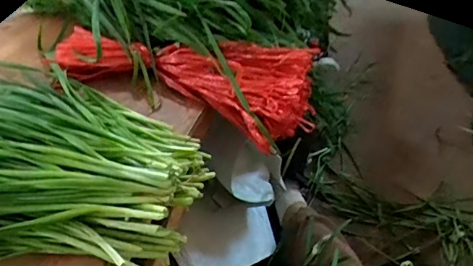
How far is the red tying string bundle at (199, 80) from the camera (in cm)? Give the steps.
Opposite edges: (56, 61), (311, 85)
Actual size ≈ 32.6 cm
Size in pixels = √((311 - 56)² + (85 - 61)²) = 256 px
Focal length ≈ 450 px
Depth = focal length × actual size / size in pixels = 450 × 32.6 / 256 = 57.3 cm
